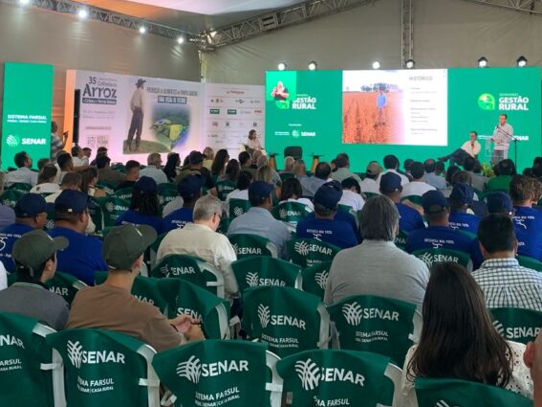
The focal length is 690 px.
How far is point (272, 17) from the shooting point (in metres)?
17.8

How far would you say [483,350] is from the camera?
2078 millimetres

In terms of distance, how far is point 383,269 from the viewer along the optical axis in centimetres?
346

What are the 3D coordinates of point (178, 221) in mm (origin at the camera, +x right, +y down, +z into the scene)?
(-714, 138, 5407)

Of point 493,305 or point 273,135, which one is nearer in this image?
point 493,305

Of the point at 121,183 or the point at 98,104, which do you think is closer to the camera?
the point at 121,183

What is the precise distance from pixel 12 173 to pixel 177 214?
4274mm

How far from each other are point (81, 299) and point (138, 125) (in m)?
13.0

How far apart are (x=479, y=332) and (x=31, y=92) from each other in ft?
41.4

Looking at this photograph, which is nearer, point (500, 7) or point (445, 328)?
point (445, 328)

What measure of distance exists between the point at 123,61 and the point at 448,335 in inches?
586

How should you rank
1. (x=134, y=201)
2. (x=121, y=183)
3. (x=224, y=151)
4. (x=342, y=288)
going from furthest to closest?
1. (x=224, y=151)
2. (x=121, y=183)
3. (x=134, y=201)
4. (x=342, y=288)

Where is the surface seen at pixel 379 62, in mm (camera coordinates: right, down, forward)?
(2716, -3532, 17140)

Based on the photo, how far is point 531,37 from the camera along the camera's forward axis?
15.5 meters

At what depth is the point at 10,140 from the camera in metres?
13.2

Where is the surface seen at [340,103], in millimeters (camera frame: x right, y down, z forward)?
(1623, -2309, 15917)

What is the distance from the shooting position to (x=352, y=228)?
504cm

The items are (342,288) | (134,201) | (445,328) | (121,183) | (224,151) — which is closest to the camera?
(445,328)

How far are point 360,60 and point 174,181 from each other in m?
10.00

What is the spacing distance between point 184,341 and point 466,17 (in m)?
15.0

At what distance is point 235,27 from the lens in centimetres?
1821

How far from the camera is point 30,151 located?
1348cm

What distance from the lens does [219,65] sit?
18771 mm
